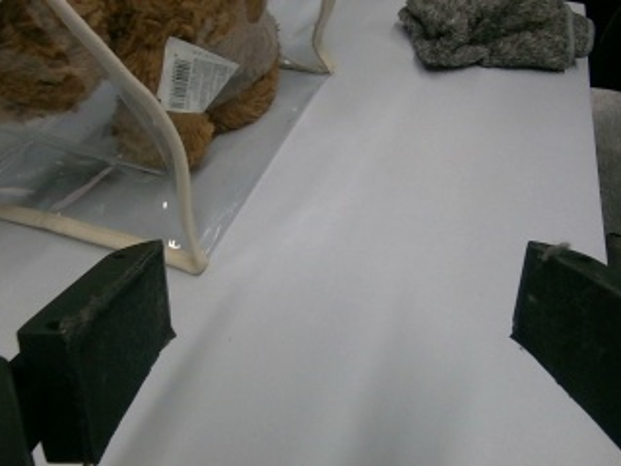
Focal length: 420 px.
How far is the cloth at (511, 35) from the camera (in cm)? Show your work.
Actual size ~ 16.2 cm
Edges: (408, 35), (590, 35)
Size in pixels = 590 - 408 = 182 px
Distance = focal length * actual size / size in pixels = 420 * 16.2 / 182 = 37.4 cm
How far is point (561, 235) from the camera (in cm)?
25.9
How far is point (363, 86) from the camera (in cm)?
37.7
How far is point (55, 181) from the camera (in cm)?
30.0
